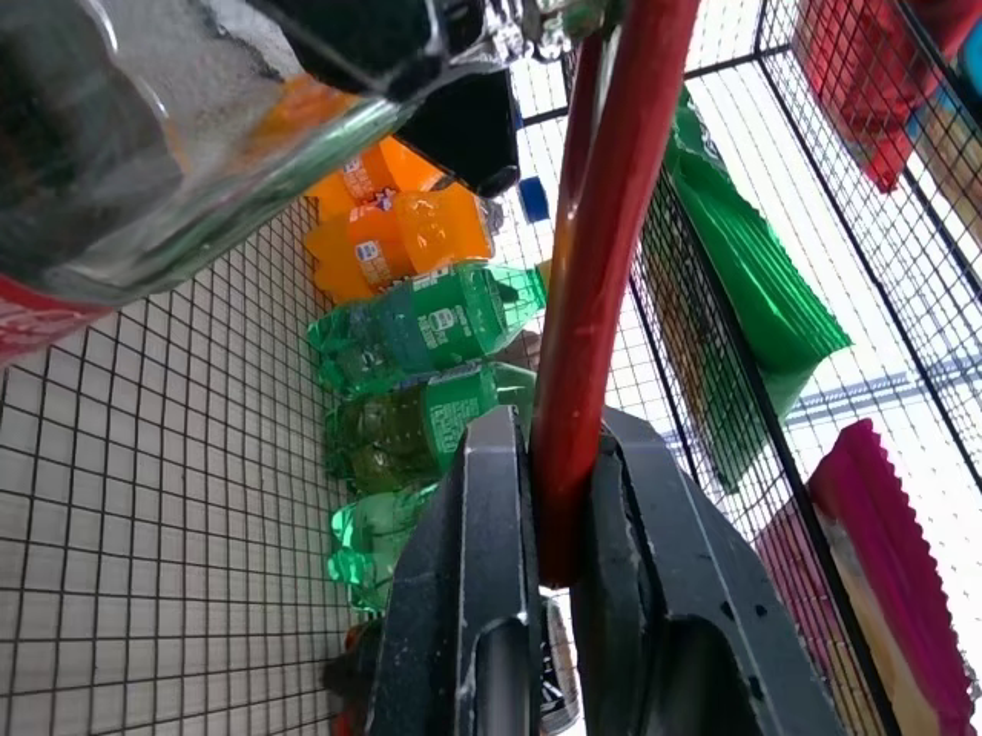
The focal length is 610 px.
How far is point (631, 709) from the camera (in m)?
0.062
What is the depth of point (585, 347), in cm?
6.6
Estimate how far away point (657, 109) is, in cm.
5.8
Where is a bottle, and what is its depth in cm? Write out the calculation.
Pixel: (454, 315)
Edges: (420, 277), (450, 367)
Size in pixels = sqrt((450 - 420)^2 + (367 - 277)^2) = 95 px
Actual size: about 5.9 cm
Distance = focal length * actual size / size in pixels = 610 * 5.9 / 95 = 37.9 cm
